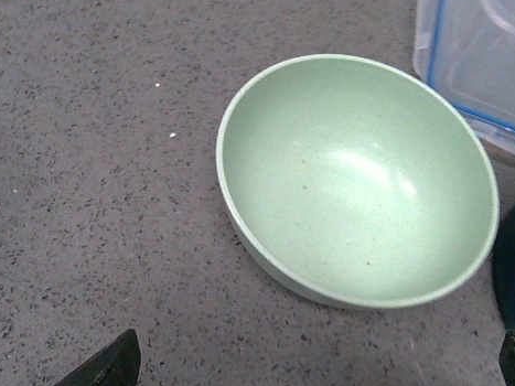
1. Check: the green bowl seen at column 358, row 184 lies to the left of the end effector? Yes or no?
No
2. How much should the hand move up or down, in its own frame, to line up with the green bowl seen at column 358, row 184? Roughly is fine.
Down by 3 cm
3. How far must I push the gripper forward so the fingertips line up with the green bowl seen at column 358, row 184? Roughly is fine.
17 cm
